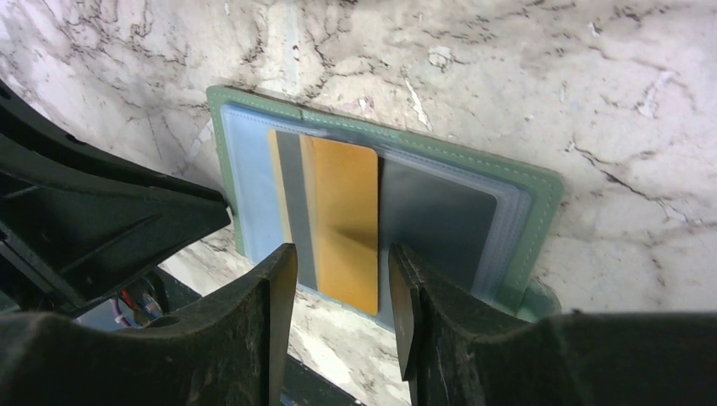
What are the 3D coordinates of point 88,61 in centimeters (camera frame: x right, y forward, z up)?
(-18.1, 24.1, 9.6)

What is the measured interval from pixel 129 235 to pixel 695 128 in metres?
0.224

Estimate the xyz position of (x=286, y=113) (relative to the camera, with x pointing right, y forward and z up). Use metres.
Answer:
(-0.033, 0.161, 0.040)

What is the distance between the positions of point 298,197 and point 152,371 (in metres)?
0.129

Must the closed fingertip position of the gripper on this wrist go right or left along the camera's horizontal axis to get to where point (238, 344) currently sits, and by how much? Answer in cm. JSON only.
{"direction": "left", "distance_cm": 1.9}

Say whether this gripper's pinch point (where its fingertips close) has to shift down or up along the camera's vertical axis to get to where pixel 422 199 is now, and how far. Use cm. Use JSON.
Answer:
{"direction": "up", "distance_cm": 2.1}

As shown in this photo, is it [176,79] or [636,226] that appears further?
[176,79]

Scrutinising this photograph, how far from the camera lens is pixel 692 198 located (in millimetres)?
98

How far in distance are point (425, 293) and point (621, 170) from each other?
0.068 m

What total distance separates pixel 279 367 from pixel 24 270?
0.133 m

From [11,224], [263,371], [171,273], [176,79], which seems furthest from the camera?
[171,273]

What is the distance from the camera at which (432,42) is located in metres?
0.117

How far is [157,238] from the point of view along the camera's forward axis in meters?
0.191

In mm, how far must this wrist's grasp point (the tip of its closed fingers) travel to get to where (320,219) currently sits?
31

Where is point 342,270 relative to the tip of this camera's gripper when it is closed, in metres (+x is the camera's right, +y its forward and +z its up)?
(-0.003, 0.034, -0.014)

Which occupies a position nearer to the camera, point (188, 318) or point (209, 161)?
point (188, 318)

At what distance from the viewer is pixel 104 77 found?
0.238 m

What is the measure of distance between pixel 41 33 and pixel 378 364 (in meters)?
0.325

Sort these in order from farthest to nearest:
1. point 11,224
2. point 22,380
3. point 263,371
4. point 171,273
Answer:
point 171,273, point 11,224, point 263,371, point 22,380

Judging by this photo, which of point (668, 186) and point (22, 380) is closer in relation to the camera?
point (22, 380)

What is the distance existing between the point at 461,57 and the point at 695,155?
68 mm

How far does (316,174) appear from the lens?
16.4 cm

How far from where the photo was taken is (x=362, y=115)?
143 millimetres

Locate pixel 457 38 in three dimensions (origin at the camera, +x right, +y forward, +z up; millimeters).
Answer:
(30, 113, 52)

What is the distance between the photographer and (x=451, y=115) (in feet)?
0.407

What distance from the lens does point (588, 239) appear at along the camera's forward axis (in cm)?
11.7

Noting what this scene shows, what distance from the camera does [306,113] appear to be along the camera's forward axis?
0.510ft
